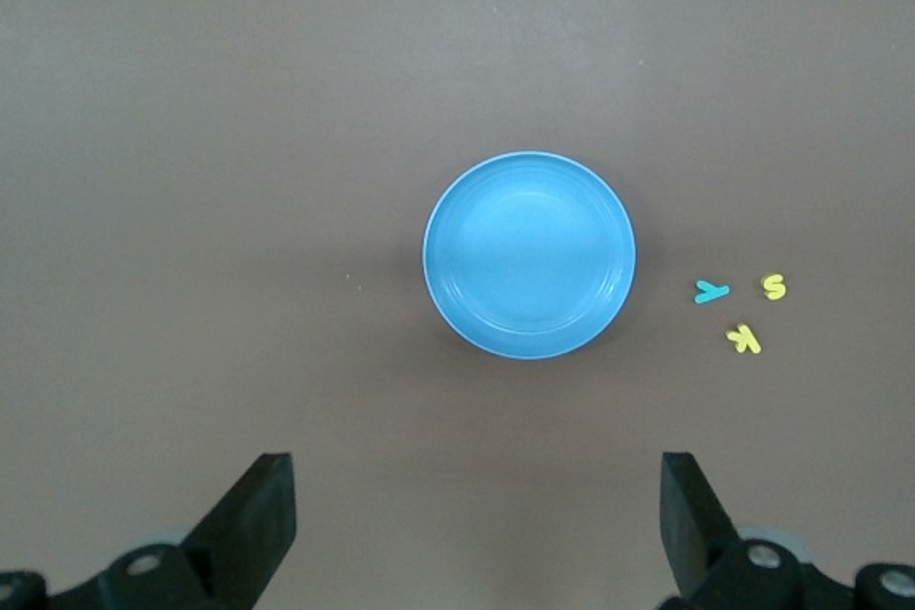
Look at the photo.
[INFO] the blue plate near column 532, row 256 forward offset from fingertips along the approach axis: 17.2 in
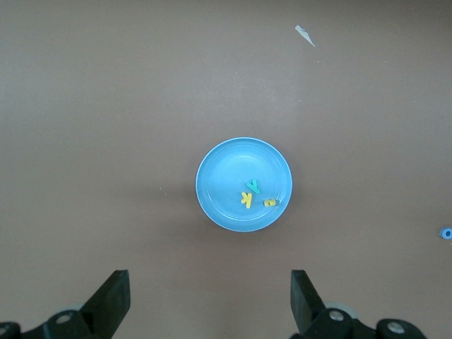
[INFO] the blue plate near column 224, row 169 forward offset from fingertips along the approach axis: 16.5 in
